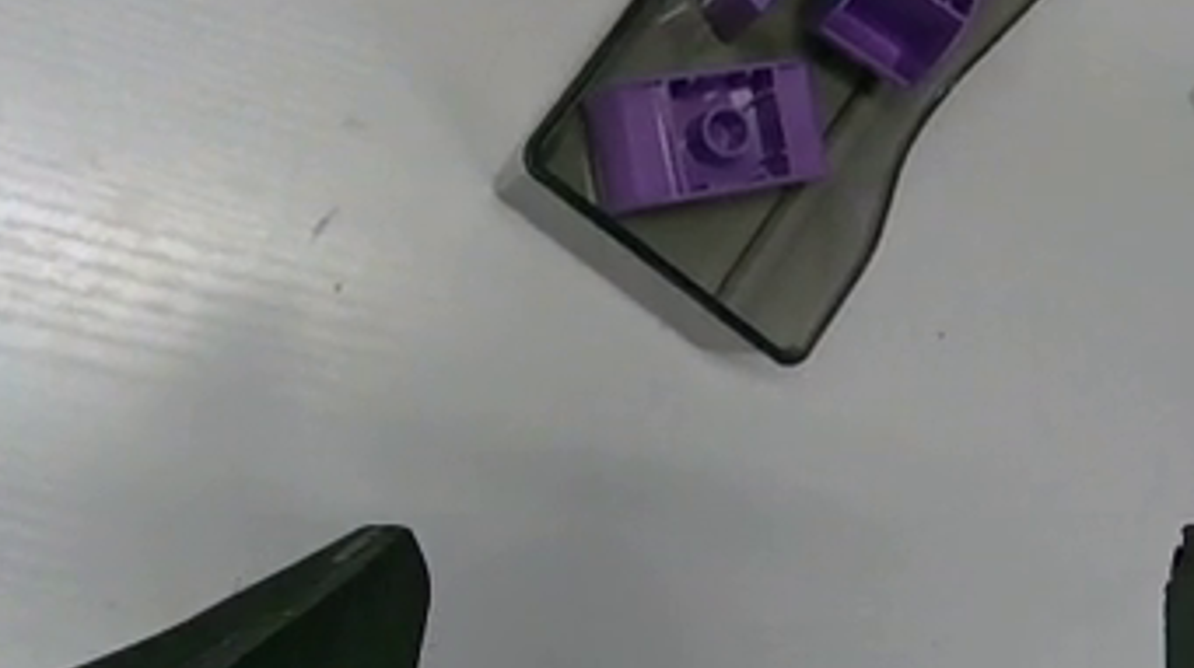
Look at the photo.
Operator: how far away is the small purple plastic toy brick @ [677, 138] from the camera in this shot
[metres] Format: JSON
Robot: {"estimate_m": 0.352}
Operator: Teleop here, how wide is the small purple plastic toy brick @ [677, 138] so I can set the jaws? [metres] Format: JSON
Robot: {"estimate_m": 0.033}
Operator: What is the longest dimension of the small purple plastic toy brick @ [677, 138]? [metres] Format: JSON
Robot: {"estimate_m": 0.060}
